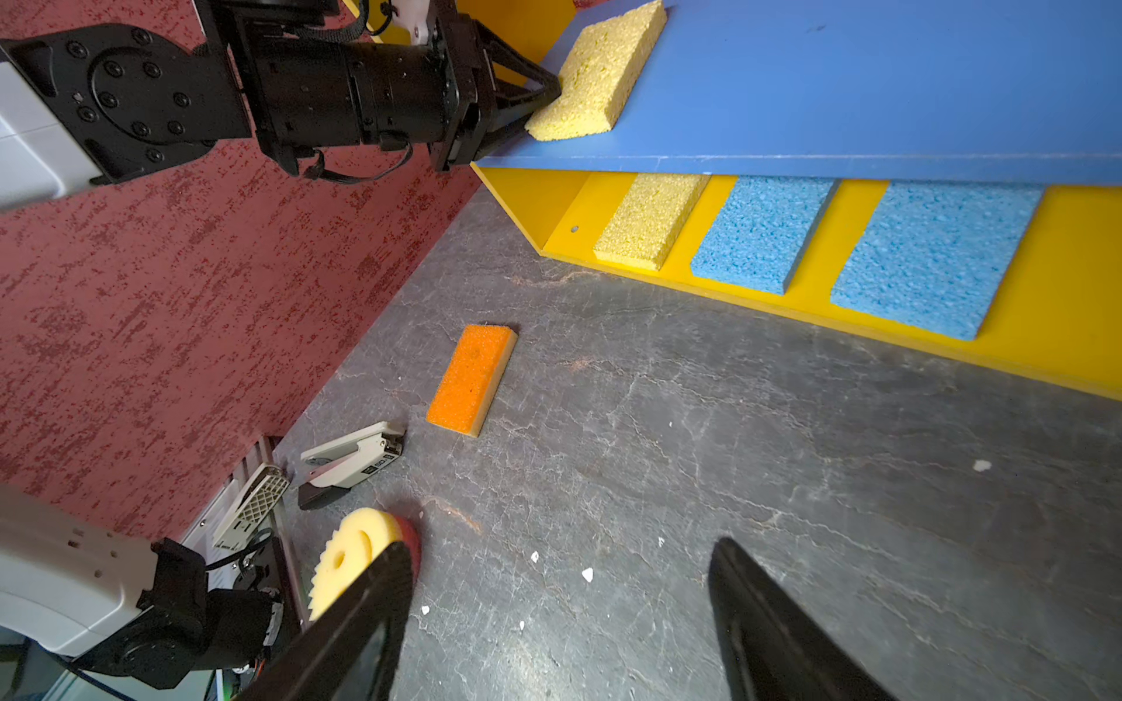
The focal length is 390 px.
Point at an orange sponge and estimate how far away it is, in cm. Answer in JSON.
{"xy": [461, 402], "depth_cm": 41.2}
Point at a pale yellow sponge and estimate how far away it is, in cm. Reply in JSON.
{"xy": [613, 45], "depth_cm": 31.2}
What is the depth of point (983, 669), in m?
0.18
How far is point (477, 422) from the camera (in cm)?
40.3
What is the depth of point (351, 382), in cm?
58.5
